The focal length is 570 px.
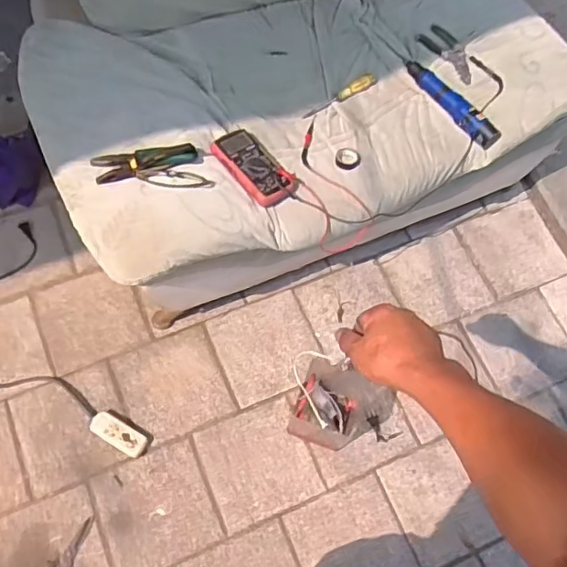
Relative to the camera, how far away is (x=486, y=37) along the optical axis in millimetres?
1255

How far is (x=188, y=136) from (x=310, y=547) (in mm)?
923

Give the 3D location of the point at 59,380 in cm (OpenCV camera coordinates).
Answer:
(-53.4, 23.2, 136.9)

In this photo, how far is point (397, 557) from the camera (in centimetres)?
127.7

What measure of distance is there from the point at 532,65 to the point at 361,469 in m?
0.962

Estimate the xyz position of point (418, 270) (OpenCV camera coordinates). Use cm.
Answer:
(35.2, -3.5, 149.8)

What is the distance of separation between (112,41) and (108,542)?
1062 mm

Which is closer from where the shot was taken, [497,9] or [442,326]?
[497,9]

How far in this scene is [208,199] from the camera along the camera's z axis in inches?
42.38

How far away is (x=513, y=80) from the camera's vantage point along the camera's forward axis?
120.9 centimetres

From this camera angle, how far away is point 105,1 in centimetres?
112.8

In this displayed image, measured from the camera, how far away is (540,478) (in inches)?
16.29

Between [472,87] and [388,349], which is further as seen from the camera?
[472,87]

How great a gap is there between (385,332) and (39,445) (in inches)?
40.45

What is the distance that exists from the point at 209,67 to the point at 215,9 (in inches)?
5.31

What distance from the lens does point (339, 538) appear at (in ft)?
4.217

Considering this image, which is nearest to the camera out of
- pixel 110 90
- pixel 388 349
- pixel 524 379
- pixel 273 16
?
pixel 388 349

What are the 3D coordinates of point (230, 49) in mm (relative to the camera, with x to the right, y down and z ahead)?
(-115, -510, 1253)

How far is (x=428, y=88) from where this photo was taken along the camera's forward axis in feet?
3.986

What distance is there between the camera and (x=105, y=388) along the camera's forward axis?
137.4 centimetres

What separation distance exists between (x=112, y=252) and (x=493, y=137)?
0.795m

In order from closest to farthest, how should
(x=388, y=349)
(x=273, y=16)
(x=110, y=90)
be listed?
(x=388, y=349)
(x=110, y=90)
(x=273, y=16)

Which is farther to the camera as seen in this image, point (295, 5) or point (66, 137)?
point (295, 5)
